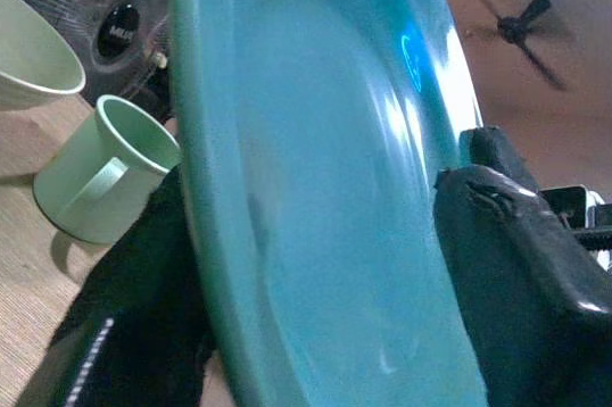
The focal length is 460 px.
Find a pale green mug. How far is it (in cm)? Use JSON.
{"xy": [92, 190], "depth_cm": 29.0}
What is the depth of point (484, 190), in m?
0.080
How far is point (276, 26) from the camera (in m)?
0.118
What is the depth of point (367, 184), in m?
0.147
